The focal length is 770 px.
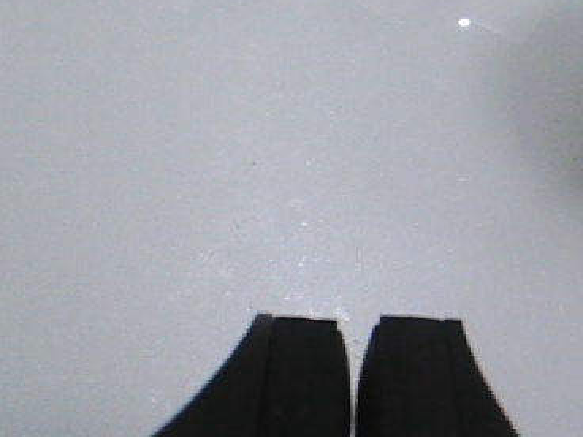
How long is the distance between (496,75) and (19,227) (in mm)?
293

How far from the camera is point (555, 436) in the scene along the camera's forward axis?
0.328 m

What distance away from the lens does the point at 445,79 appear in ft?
1.581

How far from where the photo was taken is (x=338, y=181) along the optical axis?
43.0cm

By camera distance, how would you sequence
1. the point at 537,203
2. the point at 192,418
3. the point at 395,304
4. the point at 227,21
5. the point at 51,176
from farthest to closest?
the point at 227,21, the point at 51,176, the point at 537,203, the point at 395,304, the point at 192,418

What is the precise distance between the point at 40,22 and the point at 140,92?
0.349 ft

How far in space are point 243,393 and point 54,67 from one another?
1.493 feet

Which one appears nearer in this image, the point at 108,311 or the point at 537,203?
the point at 108,311

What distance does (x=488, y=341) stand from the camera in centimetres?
35.9

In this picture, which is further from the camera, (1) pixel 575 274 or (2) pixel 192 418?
(1) pixel 575 274

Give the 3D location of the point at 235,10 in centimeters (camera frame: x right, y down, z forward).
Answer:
(-3.9, -14.4, 54.0)

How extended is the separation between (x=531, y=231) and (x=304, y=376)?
32.4 centimetres

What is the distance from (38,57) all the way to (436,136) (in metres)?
0.261

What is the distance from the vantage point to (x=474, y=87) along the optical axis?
47.5 centimetres

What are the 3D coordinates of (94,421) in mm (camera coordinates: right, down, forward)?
(-84, 87, 347)

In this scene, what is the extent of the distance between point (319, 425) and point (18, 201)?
1.232 feet

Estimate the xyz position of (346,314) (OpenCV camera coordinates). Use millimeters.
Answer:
(26, 46, 374)

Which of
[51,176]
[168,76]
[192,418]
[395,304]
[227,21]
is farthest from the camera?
[227,21]

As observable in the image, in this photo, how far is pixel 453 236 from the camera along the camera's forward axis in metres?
0.401

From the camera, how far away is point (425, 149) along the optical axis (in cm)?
44.3

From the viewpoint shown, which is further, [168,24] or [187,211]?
[168,24]

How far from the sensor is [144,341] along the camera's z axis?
14.63 inches

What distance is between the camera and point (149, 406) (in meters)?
0.350
